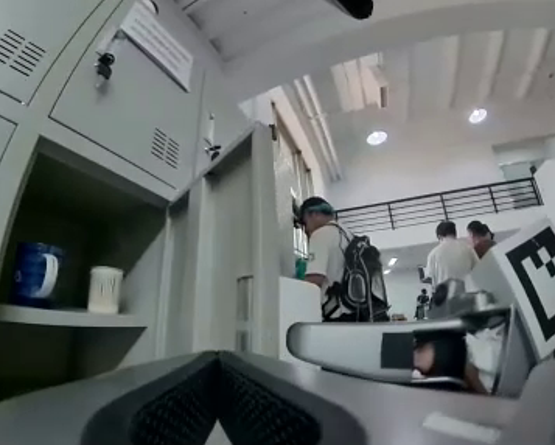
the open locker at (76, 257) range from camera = 48.2 centimetres
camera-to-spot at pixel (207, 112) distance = 56.8 centimetres
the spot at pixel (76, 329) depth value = 43.6 centimetres
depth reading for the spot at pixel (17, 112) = 15.8 centimetres
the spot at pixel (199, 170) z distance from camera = 49.3 centimetres
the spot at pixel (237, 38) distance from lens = 149.7 centimetres
